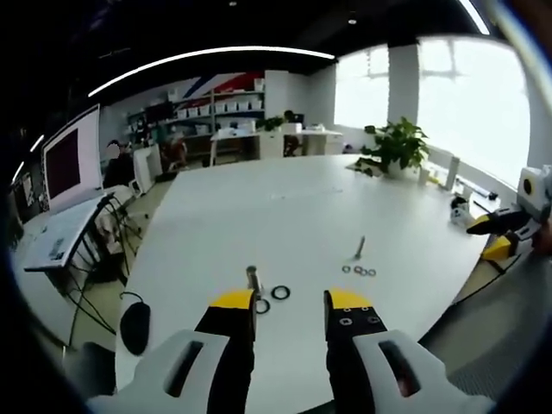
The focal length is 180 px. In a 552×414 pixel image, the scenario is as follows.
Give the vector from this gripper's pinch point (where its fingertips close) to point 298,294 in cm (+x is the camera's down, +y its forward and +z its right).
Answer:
(10.4, 18.8, 2.3)

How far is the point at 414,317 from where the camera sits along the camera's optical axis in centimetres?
23.5

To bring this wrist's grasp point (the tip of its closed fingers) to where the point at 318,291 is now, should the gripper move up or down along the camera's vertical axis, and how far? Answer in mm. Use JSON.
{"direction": "down", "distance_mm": 101}

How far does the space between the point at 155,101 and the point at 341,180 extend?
590.9cm

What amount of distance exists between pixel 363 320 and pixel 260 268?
32.2 centimetres

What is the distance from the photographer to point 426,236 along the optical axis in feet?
1.45

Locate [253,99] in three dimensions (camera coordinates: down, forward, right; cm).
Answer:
(-327.3, 458.9, -101.8)

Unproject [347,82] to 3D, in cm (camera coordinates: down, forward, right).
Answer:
(-283.0, 313.7, 130.7)

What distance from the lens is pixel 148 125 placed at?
3.02m

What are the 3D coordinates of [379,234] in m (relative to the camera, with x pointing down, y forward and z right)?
(0.065, 0.467, 0.260)

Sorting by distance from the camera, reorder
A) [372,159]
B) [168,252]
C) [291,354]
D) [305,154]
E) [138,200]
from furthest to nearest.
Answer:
[305,154]
[138,200]
[372,159]
[168,252]
[291,354]

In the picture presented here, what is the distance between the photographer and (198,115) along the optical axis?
167.25 inches

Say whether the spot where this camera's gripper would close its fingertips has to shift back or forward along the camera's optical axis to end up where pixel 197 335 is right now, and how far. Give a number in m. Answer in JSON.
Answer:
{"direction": "back", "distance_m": 0.069}

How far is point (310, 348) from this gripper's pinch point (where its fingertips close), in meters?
0.19

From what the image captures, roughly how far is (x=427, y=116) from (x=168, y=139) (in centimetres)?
518.6

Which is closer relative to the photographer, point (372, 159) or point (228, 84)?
point (372, 159)

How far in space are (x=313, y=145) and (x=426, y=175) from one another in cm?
295.5

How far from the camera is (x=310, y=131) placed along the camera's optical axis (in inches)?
123.97

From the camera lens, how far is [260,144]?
2851 millimetres

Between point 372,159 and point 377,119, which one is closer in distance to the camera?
point 372,159

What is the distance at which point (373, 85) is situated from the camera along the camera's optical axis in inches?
99.71

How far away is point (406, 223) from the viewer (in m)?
0.51

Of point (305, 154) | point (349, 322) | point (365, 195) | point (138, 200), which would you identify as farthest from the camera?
point (305, 154)

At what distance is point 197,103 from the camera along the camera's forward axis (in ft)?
13.64

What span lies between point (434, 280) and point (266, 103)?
18.214 feet

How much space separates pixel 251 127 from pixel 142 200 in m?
2.37

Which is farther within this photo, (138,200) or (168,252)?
(138,200)
